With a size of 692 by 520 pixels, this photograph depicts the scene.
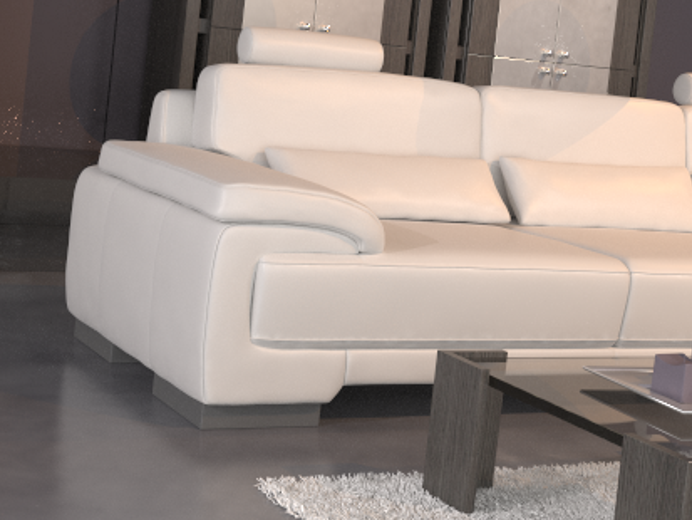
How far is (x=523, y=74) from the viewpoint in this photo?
625 cm

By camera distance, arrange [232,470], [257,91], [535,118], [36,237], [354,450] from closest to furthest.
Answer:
[232,470], [354,450], [257,91], [535,118], [36,237]

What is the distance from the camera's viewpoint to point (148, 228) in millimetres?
3383

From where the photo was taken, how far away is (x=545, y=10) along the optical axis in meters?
6.25

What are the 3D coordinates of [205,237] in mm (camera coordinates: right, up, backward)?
(-296, 48, -3119)

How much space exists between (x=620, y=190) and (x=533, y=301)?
88 cm

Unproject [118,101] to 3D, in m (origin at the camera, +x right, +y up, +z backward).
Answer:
(-0.91, 0.63, -5.85)

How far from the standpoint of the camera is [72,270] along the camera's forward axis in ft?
12.6

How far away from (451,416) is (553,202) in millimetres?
1397

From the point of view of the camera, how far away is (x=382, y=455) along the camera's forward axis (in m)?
3.15

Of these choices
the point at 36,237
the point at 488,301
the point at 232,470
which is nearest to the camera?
the point at 232,470

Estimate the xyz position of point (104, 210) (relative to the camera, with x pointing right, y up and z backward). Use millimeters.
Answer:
(-594, 121, -3641)

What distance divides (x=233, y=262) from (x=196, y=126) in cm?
81

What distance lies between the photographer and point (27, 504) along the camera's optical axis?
2.59 m

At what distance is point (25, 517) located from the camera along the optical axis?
8.29 ft

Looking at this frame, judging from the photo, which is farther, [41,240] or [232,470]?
[41,240]

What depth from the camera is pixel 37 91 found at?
18.7ft

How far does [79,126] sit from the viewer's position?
5793 millimetres

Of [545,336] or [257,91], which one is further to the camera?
[257,91]

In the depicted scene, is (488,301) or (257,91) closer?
(488,301)

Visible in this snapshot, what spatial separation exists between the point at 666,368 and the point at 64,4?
11.8 ft

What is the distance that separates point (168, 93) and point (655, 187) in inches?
56.7

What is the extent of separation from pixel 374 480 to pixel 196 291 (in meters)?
0.55
